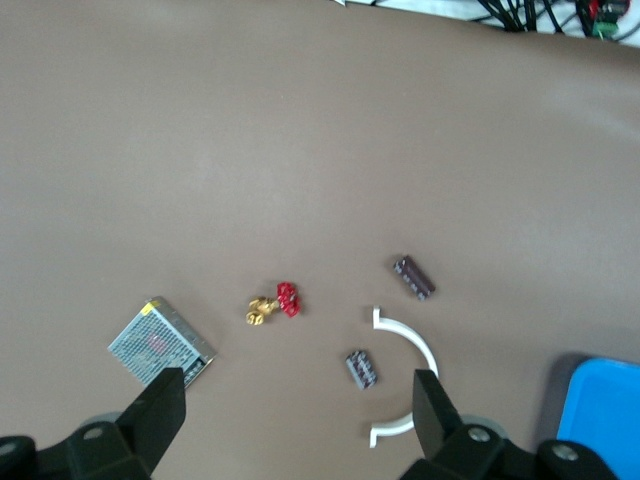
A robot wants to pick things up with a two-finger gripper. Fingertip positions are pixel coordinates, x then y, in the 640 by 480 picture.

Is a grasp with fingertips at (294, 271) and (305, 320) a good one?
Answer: No

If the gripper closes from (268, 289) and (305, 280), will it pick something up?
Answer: Yes

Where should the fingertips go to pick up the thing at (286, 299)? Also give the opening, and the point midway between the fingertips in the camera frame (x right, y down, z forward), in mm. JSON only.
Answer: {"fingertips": [[281, 272], [293, 324]], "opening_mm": 77, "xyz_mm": [-52, 78, 562]}

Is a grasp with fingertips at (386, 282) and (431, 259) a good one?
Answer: Yes

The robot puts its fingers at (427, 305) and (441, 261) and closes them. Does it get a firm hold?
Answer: No

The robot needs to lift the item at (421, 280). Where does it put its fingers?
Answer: [[400, 285], [426, 265]]

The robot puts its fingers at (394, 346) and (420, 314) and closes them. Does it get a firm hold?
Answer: Yes

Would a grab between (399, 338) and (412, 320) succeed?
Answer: Yes

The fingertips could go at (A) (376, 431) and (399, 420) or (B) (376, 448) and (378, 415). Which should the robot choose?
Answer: B

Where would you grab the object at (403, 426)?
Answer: [[381, 415], [393, 437]]

